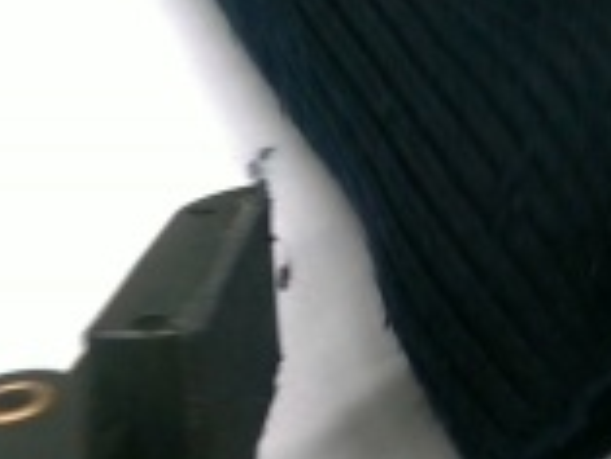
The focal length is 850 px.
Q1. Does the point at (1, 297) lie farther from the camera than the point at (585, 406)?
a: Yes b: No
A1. a

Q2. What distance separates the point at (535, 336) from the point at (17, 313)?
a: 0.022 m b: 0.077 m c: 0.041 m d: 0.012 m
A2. b

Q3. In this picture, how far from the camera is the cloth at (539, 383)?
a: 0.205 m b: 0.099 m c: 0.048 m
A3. b

